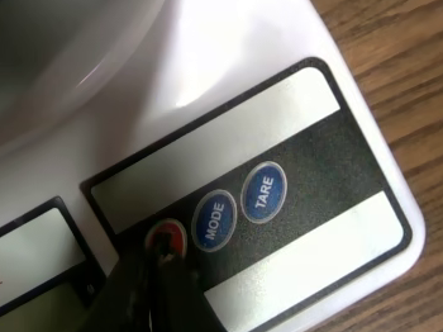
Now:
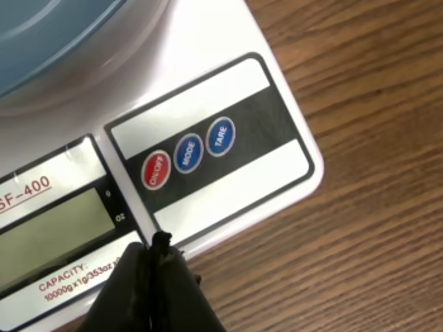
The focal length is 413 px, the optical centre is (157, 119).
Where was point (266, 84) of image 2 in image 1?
[334, 106]
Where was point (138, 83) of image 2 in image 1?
[135, 111]
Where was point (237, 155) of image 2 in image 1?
[290, 220]
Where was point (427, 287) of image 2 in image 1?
out of view
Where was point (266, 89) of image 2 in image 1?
[334, 115]
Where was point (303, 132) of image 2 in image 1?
[392, 178]
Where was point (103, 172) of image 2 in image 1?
[81, 257]
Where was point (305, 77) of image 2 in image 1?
[383, 88]
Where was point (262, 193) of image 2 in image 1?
[332, 276]
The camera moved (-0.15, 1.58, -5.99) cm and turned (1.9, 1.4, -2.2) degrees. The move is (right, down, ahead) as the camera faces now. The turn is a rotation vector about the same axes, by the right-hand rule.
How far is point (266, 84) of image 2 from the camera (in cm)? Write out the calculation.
In image 1: (334, 106)
Lens distortion: small
Corrected for the turn = (334, 106) rotated by (-1.9, -1.4, 2.2) degrees = (322, 126)
Disparity in x = 322 - 266 = 56 px
Pixels from centre = 322 - 157 = 165 px
Depth = (focal length * move right - pixels from centre * move ahead) / disparity = (413 * (-0.15) - 165 * (-5.99)) / 56 = (-61.95 - (-988.35)) / 56 = 926.4 / 56 = 16.5 cm
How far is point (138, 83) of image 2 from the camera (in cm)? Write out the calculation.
In image 1: (135, 111)
Lens distortion: small
Corrected for the turn = (135, 111) rotated by (-1.9, -1.4, 2.2) degrees = (125, 124)
Disparity in y = 124 - 83 = 41 px
Pixels from centre = 124 - 119 = 5 px
Depth = (focal length * move down - pixels from centre * move ahead) / disparity = (413 * 1.58 - 5 * (-5.99)) / 41 = (652.54 - (-29.95)) / 41 = 682.49 / 41 = 16.6 cm
